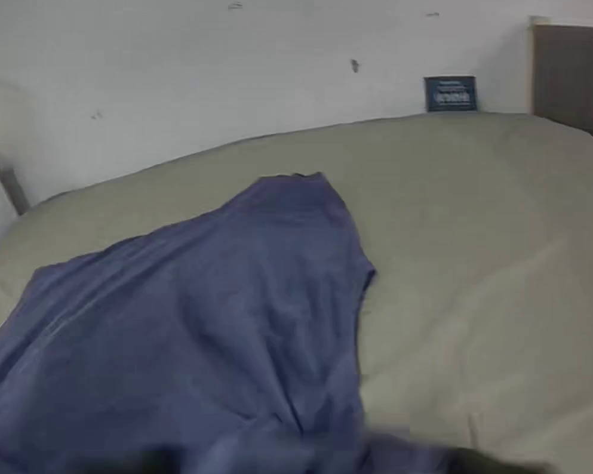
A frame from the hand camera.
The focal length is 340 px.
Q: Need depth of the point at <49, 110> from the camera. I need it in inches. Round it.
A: approximately 45 in
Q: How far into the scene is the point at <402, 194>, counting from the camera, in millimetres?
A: approximately 522 mm
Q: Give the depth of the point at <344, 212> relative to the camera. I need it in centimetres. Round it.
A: approximately 48 cm
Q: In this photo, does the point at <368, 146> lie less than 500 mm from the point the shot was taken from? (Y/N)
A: N
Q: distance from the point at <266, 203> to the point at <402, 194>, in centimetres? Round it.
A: approximately 22 cm
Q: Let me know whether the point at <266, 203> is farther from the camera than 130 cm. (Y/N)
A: N
